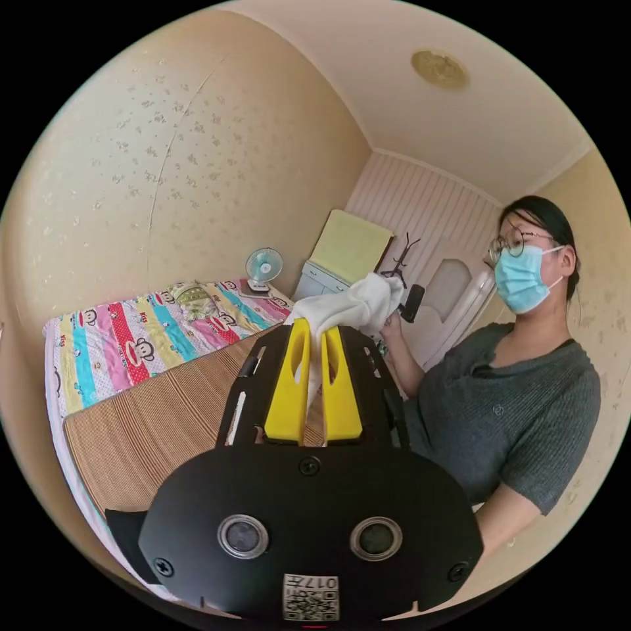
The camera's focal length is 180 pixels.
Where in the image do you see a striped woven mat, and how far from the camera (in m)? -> <164, 414>, 0.50 meters
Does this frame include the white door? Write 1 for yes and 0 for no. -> 1
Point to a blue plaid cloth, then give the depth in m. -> I don't see any blue plaid cloth in this image.
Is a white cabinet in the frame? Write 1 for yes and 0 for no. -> 1
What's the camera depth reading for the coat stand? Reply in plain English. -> The depth of the coat stand is 2.12 meters.
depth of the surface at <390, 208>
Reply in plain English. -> The picture puts the surface at <390, 208> at a depth of 2.07 meters.
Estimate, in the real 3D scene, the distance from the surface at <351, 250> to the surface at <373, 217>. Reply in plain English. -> The vector from the surface at <351, 250> to the surface at <373, 217> has a length of 0.61 meters.
